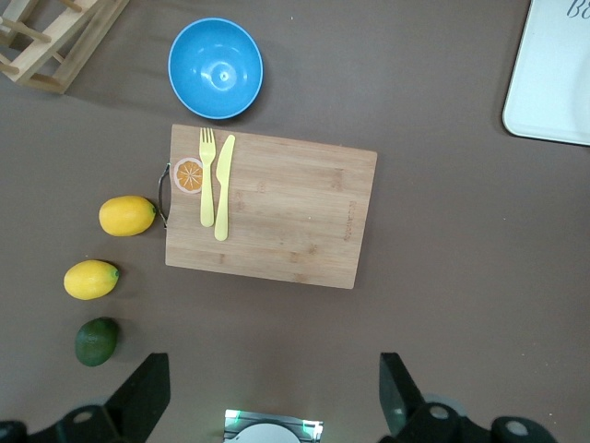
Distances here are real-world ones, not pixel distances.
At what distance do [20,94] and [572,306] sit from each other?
1009mm

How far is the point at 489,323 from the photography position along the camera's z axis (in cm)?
65.3

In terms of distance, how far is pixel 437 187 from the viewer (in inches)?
23.50

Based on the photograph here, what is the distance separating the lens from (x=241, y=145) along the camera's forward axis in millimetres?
570

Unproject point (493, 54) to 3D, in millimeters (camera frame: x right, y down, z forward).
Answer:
(304, -265, 550)

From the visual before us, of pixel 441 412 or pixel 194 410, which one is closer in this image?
pixel 441 412

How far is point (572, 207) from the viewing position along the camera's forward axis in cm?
60.4

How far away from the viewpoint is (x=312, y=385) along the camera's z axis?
68.3cm

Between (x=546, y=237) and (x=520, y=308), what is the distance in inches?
5.38

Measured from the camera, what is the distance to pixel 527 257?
24.58 inches

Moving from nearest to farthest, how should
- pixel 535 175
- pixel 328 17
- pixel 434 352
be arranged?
pixel 328 17 < pixel 535 175 < pixel 434 352

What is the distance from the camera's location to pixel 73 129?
575 mm

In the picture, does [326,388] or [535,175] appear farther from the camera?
[326,388]

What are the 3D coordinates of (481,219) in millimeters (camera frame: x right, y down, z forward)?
(315, -11, 609)

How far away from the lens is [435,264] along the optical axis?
0.628 meters

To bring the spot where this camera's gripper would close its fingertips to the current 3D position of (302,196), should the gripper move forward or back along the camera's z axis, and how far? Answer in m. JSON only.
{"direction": "forward", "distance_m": 0.425}

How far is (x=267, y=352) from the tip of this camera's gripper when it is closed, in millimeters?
534

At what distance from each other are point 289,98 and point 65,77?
1.127ft

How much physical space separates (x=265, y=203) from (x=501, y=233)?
41.0 cm

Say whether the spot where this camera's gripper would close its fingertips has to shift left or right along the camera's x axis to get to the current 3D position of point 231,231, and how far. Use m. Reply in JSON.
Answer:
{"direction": "left", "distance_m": 0.101}

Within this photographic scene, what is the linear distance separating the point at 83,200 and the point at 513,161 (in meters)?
0.725

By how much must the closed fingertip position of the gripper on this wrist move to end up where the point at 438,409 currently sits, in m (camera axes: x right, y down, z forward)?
(0.052, -0.008, -0.060)

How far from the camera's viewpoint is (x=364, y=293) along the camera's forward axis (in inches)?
25.19

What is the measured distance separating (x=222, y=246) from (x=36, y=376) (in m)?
0.457

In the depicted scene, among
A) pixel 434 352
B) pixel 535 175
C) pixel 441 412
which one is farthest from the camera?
pixel 434 352

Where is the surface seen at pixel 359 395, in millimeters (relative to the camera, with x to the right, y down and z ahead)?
(118, 329, 689)

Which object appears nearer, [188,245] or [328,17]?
[328,17]
